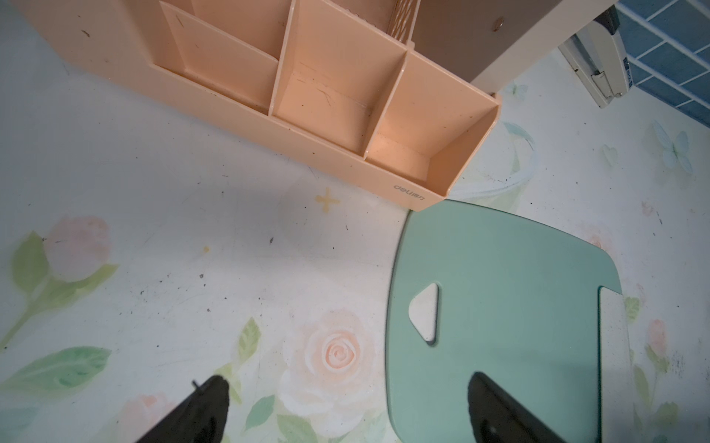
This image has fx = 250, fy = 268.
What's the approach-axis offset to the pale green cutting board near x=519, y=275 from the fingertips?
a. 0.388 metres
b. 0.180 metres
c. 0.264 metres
b
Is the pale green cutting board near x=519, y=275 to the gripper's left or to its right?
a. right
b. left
a
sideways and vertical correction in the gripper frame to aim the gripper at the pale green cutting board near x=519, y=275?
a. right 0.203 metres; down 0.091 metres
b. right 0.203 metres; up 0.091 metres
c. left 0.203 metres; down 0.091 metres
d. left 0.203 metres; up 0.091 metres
a
